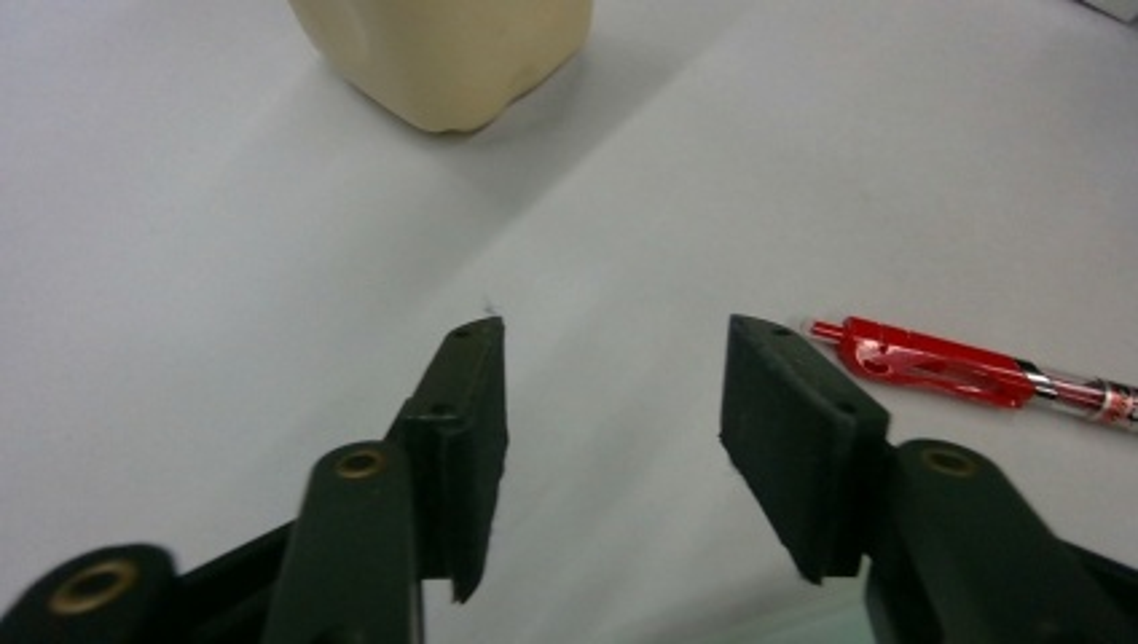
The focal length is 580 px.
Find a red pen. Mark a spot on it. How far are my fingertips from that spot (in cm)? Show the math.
Where the fingertips would meet: pixel (618, 361), depth ≈ 11.4 cm
Red pen: pixel (967, 371), depth ≈ 15.9 cm
Ahead = object depth − fingertip depth = 15.9 − 11.4 = 4.5 cm
Right of the fingertips ≈ 10.0 cm
Down from the fingertips ≈ 0.6 cm
Straight-line distance = √(ahead² + right² + down²) = √(4.5² + 10.0² + 0.6²) = 11.0 cm
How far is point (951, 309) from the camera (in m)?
0.178
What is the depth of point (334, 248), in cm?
18.6
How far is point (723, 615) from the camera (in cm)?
14.1
